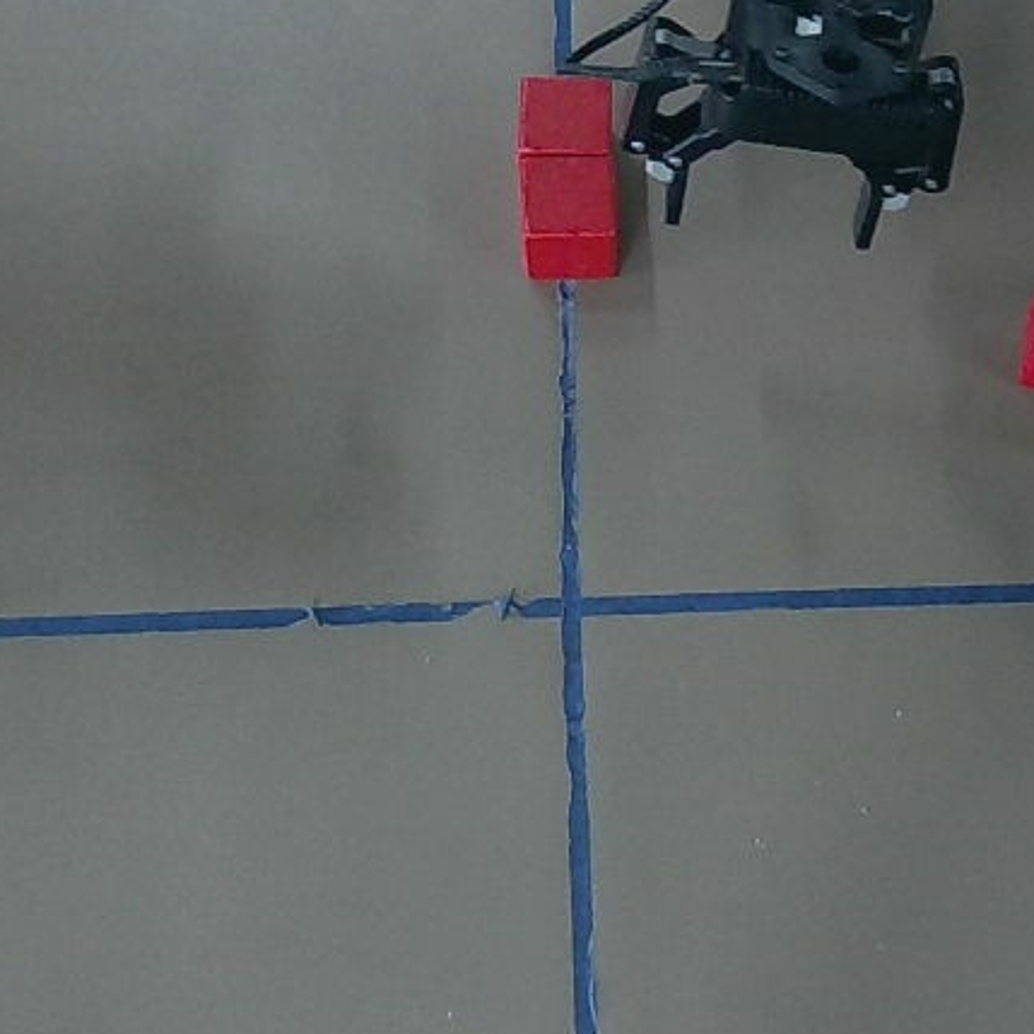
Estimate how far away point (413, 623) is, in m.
0.825
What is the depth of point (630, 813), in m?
0.792
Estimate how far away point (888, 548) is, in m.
0.857
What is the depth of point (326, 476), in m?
0.859
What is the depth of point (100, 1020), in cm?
75.1
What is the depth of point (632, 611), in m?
0.835
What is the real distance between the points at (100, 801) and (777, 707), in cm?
32.6
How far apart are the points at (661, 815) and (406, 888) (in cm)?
12.4
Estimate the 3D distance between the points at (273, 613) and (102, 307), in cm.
20.0
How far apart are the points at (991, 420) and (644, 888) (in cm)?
30.4
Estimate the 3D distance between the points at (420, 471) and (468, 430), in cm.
3.5
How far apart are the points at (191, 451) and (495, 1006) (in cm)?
31.9
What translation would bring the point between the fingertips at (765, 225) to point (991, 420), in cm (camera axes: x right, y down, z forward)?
12.5, 9.5, 8.4
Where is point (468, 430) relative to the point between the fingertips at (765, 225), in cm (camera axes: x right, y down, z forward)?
-15.3, 10.0, 7.4
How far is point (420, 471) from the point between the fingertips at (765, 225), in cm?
22.0
